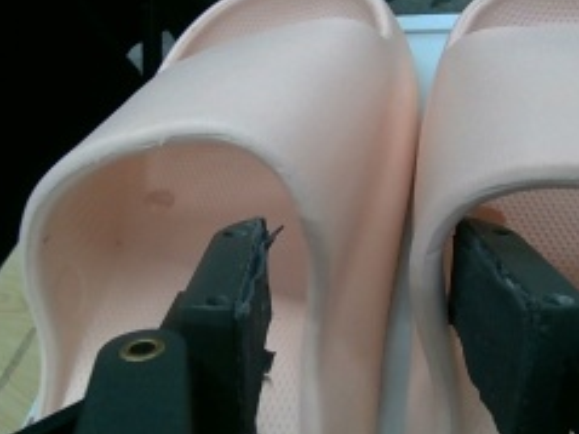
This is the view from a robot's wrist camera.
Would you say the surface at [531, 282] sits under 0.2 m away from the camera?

yes

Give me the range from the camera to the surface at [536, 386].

The surface at [536, 386] appears at a camera distance of 0.072 m.

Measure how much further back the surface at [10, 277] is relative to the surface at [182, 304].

Along the viewing axis, the surface at [10, 277] lies beyond the surface at [182, 304] by 0.392 m.

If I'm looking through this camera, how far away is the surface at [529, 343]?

From the lens, the surface at [529, 343] is about 0.070 m away.

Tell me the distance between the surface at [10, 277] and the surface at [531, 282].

The 3D distance between the surface at [10, 277] and the surface at [531, 282] comes to 0.483 m.

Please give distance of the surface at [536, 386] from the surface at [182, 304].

The distance separating the surface at [536, 386] and the surface at [182, 304] is roughly 0.051 m.

